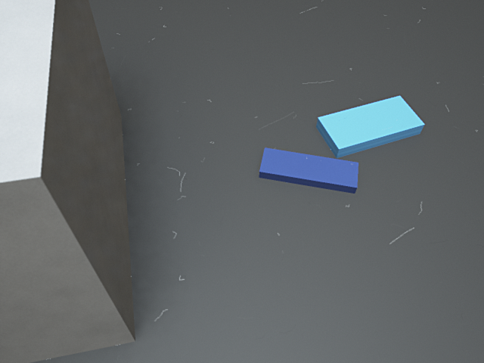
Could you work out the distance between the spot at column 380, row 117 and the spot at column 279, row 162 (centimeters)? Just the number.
9
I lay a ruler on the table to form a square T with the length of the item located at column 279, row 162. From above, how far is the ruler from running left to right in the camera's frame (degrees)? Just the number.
80
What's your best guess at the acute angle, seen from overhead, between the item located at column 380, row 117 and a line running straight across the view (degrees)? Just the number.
21
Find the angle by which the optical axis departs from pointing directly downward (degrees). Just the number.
37
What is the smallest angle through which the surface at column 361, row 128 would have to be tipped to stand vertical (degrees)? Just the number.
90
